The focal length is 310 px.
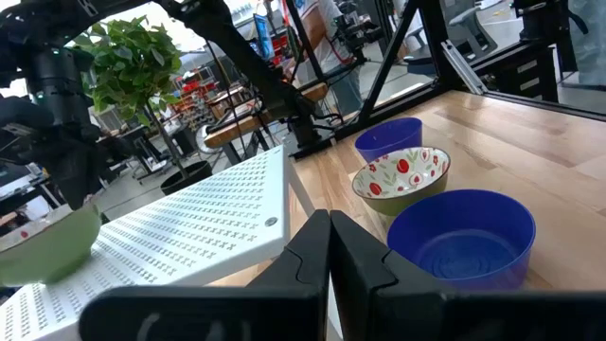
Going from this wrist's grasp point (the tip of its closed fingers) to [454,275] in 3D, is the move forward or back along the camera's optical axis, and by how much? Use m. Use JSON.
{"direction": "forward", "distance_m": 0.171}

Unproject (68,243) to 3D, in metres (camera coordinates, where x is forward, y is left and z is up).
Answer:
(0.286, 0.223, -0.066)

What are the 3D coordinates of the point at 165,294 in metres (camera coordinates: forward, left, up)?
(0.034, 0.016, -0.013)

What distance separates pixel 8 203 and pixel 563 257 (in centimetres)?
431.9

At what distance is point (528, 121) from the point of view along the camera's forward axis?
1.513ft

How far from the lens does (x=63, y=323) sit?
218mm

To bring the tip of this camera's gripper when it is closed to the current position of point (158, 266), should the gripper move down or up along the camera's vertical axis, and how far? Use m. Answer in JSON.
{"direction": "down", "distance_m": 0.053}

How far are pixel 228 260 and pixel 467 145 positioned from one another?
1.389 feet

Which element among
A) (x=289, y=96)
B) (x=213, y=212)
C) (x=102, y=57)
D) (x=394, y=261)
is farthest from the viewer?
(x=289, y=96)

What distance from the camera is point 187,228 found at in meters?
0.28

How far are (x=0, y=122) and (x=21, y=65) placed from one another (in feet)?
0.40

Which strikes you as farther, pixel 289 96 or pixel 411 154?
pixel 289 96

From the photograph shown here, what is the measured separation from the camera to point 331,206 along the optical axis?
1.603ft

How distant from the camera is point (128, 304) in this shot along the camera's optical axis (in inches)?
1.35

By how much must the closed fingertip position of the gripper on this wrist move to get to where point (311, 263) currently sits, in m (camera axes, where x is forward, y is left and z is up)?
(-0.043, 0.009, -0.001)

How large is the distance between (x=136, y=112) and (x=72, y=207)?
0.37m

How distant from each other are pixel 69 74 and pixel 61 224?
21.6cm

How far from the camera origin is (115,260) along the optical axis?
29.0cm

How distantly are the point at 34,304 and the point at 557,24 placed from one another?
39.43 inches

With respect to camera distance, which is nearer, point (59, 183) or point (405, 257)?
point (405, 257)

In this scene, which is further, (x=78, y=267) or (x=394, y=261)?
(x=78, y=267)

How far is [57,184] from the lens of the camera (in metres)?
0.35

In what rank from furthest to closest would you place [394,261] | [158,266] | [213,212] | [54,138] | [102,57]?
[102,57] > [54,138] > [213,212] > [158,266] > [394,261]

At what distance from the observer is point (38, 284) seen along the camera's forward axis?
325mm

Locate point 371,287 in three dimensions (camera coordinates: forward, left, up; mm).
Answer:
(61, -13, -23)

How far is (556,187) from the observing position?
0.33 meters

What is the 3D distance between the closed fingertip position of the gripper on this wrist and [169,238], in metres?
0.22
